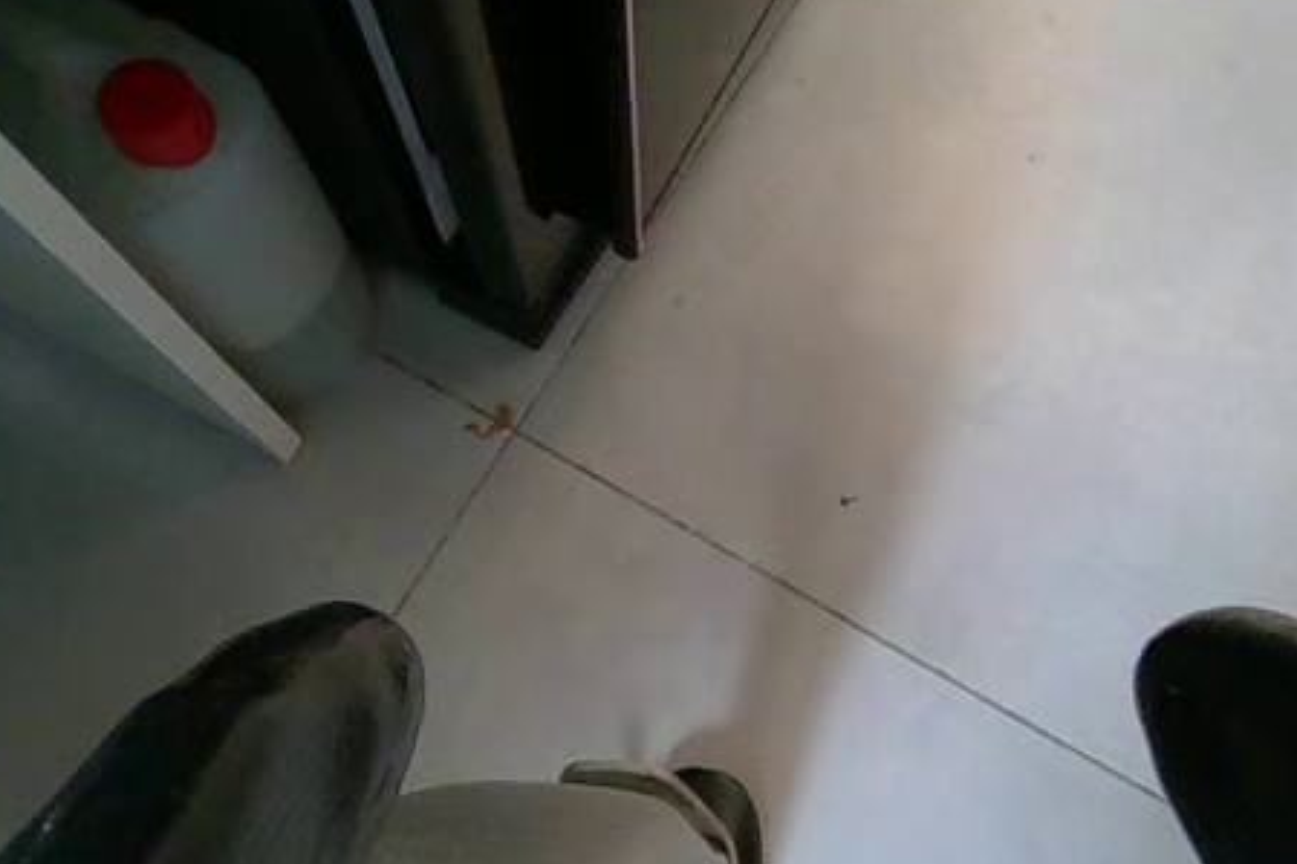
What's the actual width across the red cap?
Looks like 44 mm.
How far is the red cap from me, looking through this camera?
Roughly 481 mm from the viewpoint.
